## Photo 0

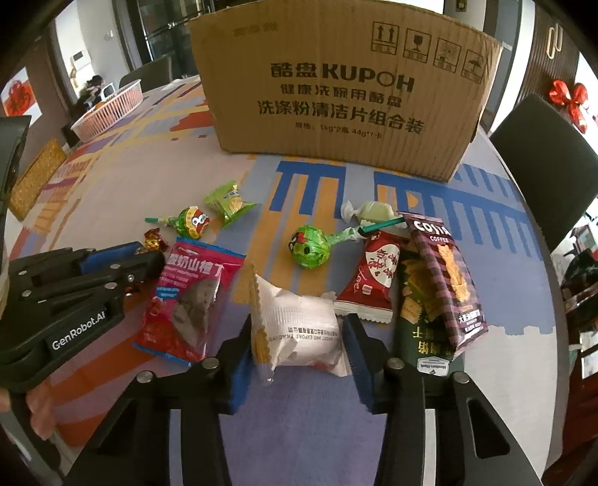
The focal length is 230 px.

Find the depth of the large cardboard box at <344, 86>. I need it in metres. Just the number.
0.130
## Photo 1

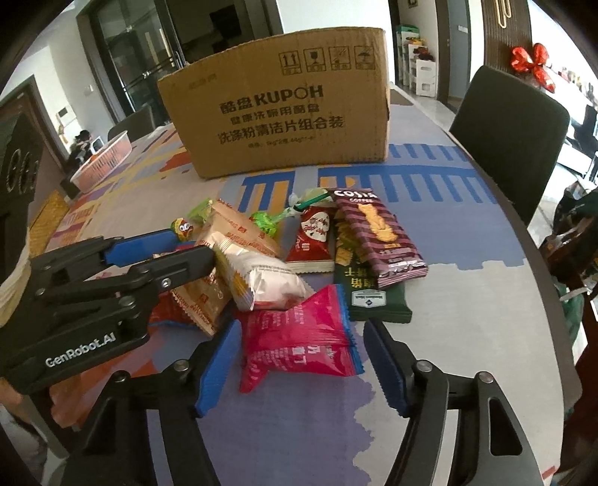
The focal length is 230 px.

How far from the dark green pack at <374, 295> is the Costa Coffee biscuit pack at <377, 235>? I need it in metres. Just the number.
0.039
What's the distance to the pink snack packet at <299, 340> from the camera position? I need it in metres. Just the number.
0.108
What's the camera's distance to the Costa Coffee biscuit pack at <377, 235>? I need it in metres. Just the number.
0.144
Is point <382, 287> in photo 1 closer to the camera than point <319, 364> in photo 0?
no
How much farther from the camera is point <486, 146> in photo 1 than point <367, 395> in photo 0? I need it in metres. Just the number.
0.376
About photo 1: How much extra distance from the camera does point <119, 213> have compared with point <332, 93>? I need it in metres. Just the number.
0.123
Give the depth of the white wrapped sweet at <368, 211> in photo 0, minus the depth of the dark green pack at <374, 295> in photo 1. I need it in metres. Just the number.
0.022
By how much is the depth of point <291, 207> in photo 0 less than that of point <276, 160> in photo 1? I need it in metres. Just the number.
0.070
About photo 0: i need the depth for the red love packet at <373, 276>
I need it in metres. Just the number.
0.122
